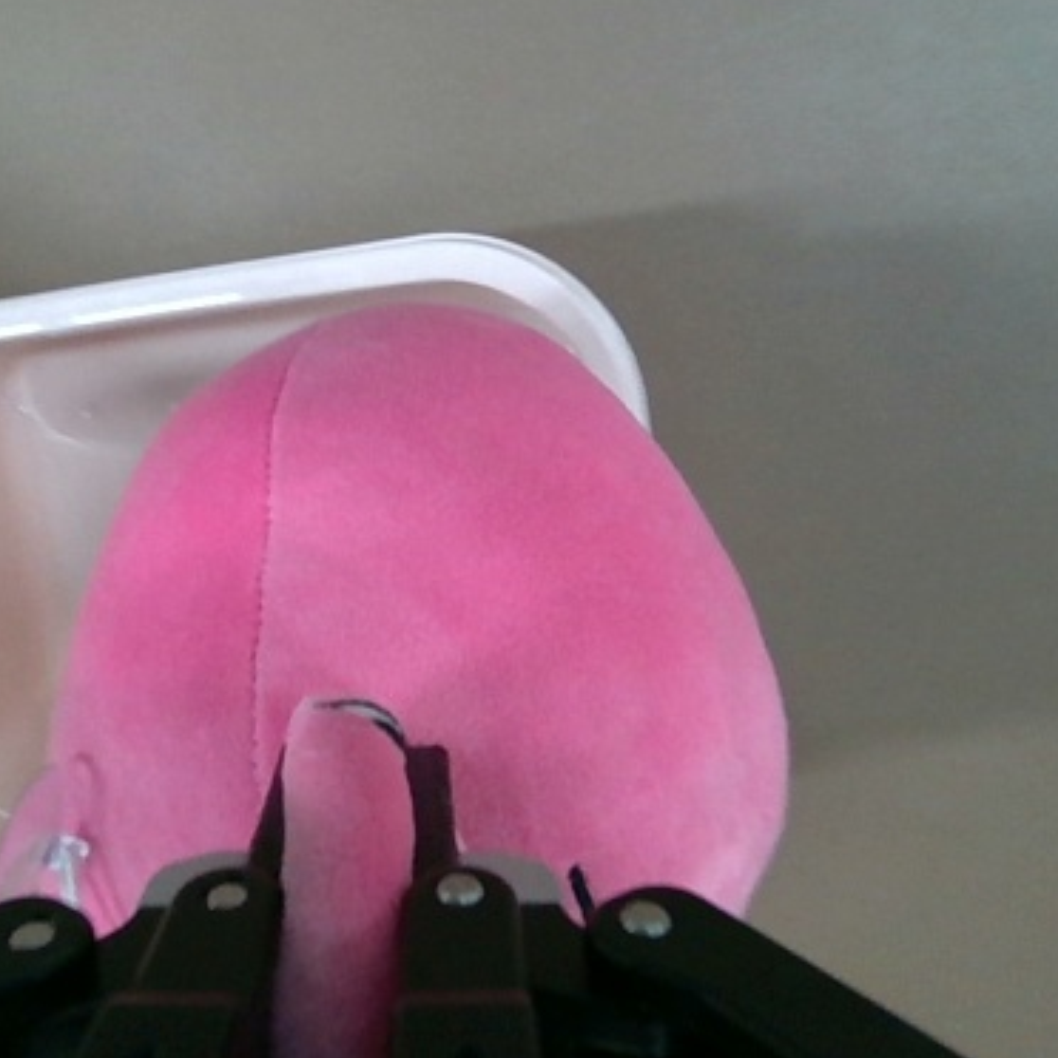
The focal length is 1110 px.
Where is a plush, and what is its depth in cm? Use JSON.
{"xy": [410, 513], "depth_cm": 18.1}
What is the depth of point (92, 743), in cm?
17.9
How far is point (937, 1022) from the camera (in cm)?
49.6
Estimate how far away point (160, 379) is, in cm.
51.2
